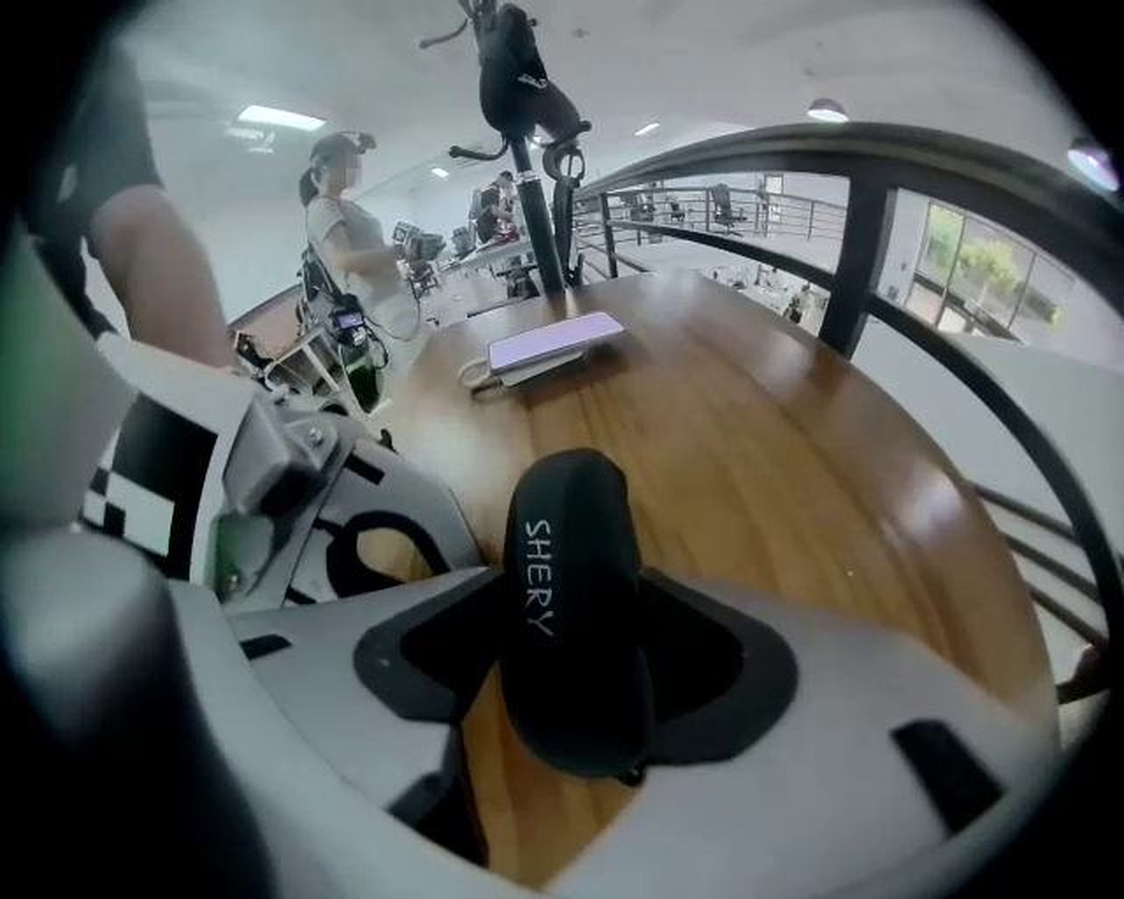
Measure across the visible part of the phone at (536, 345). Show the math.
True span ≈ 16.0 cm
Opposite edges: (489, 359), (619, 323)
Span in the image = √((619 − 489)² + (359 − 323)²) = 135 px
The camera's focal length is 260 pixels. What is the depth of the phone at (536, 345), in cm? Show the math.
Depth = focal length × true span ÷ span in the image = 260 × 16.0 ÷ 135 = 30.8 cm
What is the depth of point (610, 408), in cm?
23.8
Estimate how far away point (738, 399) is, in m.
0.21
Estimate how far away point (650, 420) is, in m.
0.22
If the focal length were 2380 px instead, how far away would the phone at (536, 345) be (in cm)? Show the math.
Depth = focal length × true span ÷ span in the image = 2380 × 16.0 ÷ 135 = 282.1 cm
